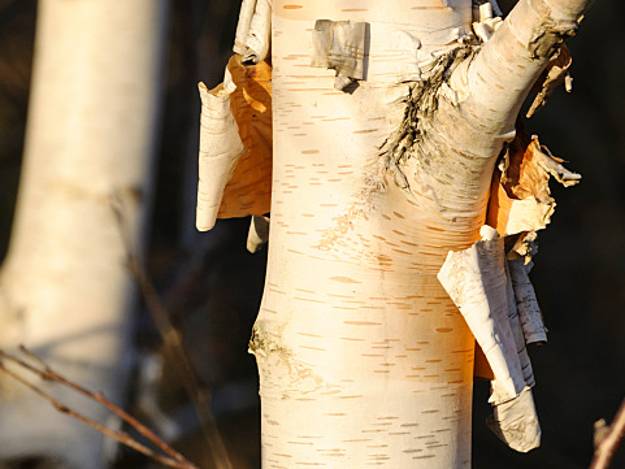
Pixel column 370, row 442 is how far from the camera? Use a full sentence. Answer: The z-distance from the camera to pixel column 370, row 442 is 771 millimetres.
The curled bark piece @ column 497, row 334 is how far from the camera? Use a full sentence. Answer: The z-distance from the camera to the curled bark piece @ column 497, row 334 is 760 millimetres.
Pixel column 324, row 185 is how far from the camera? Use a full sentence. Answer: The z-distance from the camera to pixel column 324, row 185 is 777 millimetres.
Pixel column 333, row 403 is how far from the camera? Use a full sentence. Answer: The z-distance from the camera to pixel column 333, row 403 is 776 millimetres.
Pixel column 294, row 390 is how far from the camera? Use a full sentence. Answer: The z-distance from the camera to pixel column 294, row 390 is 785 millimetres.
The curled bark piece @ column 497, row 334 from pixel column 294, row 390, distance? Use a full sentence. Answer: Between the curled bark piece @ column 497, row 334 and pixel column 294, row 390, the distance is 106 millimetres.
